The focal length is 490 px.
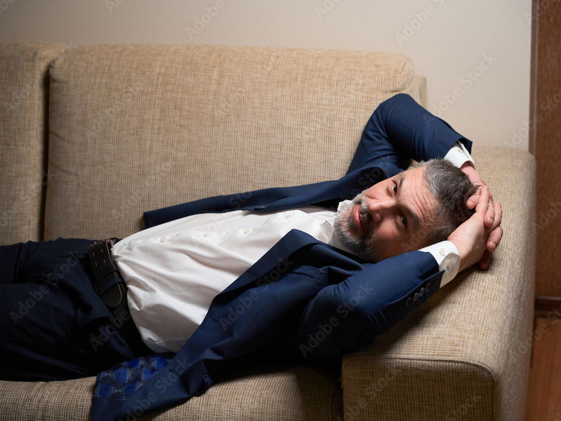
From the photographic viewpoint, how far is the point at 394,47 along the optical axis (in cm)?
176

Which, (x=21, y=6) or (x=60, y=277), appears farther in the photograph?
(x=21, y=6)

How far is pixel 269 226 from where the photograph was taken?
1327 mm

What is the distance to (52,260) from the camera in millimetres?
1406

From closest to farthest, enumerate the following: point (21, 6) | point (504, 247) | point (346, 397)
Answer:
point (346, 397) → point (504, 247) → point (21, 6)

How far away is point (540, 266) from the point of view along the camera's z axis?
1.96m

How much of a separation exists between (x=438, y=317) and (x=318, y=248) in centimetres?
31

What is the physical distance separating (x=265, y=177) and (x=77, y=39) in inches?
42.1

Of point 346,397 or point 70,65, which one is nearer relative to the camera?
point 346,397

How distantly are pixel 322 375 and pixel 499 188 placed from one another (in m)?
0.74

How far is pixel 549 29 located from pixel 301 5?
0.87 m

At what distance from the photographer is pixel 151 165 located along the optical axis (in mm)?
1595

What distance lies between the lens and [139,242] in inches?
56.0

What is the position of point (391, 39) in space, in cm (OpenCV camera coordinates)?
(40, -61, 175)

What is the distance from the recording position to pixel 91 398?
1.10m

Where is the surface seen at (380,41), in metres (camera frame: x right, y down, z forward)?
(0.36, -0.60, 1.77)

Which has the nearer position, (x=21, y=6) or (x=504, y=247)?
(x=504, y=247)

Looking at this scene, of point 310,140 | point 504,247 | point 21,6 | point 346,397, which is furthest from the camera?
point 21,6

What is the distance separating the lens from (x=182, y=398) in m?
1.05

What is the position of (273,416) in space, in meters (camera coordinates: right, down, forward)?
(-0.01, 0.42, 1.00)

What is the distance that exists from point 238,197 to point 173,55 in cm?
55

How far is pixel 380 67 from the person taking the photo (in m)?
1.57

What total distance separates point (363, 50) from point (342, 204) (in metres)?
0.73
